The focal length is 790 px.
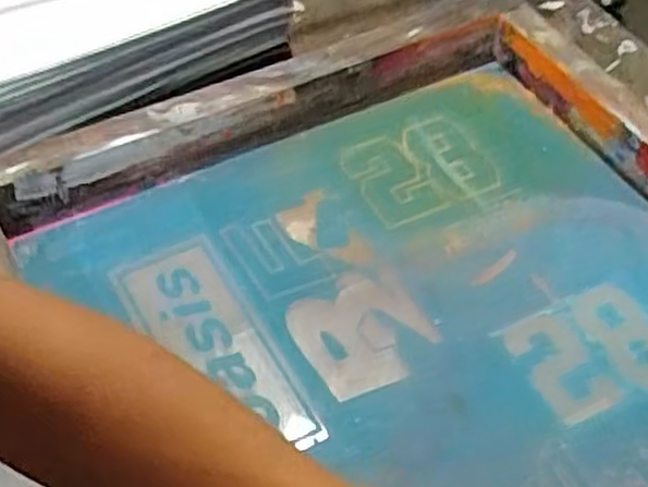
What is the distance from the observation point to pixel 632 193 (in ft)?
1.875

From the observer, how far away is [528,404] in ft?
1.481

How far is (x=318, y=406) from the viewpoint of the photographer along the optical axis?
1.451 ft

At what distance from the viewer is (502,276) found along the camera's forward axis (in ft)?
1.685

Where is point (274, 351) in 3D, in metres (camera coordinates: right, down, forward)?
(-0.030, 0.066, 0.474)

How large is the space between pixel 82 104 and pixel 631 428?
41.9 centimetres

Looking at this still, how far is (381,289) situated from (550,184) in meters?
0.156

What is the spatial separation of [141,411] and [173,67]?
361mm

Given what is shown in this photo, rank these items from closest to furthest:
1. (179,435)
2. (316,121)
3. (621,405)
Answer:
1. (179,435)
2. (621,405)
3. (316,121)

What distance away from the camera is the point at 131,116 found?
22.09 inches

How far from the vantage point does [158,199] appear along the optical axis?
0.558 m

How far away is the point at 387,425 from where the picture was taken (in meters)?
0.432

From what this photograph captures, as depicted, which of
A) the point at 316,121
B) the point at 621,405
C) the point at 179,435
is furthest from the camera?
the point at 316,121

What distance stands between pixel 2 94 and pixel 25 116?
0.024 m

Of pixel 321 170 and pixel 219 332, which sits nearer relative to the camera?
pixel 219 332

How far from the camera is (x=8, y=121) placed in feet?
1.795

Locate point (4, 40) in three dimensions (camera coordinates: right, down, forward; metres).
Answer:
(-0.231, -0.143, 0.597)

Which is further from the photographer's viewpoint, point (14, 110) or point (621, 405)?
point (14, 110)

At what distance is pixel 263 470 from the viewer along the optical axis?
0.311 m

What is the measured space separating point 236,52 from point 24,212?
0.673ft

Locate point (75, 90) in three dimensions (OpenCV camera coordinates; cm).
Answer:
(-17.1, -10.2, 56.1)

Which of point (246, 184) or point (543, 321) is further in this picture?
point (246, 184)

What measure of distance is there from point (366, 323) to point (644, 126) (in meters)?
0.240
